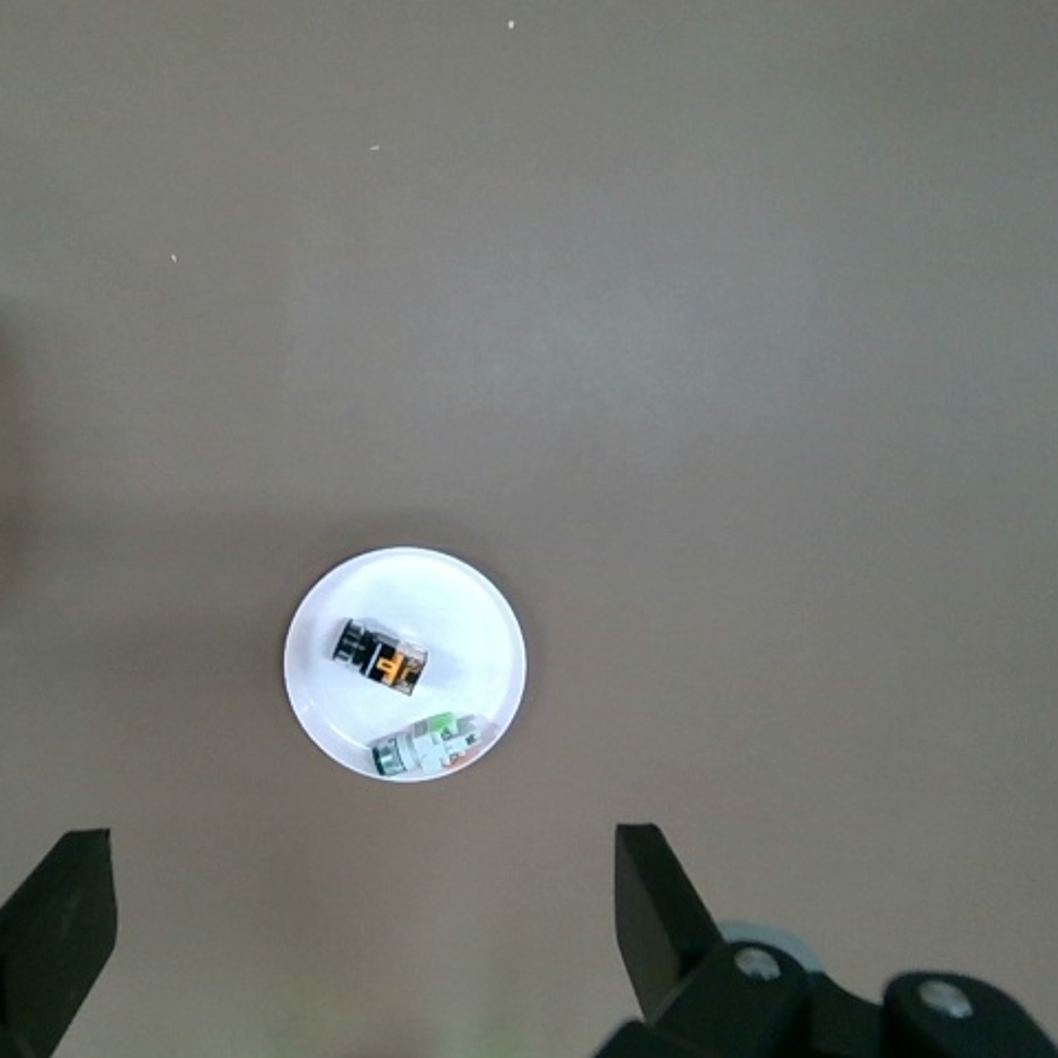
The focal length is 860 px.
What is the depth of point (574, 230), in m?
0.62
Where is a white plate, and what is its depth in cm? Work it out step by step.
Position in the image: (426, 596)
Edges: (321, 580), (489, 748)
Apparent size = sqrt((489 - 321)**2 + (748 - 580)**2) = 238 px
Real size ~ 18.4 cm
Depth = focal length * real size / apparent size = 860 * 18.4 / 238 = 66.5 cm
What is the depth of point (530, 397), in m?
0.64
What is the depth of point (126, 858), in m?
0.69
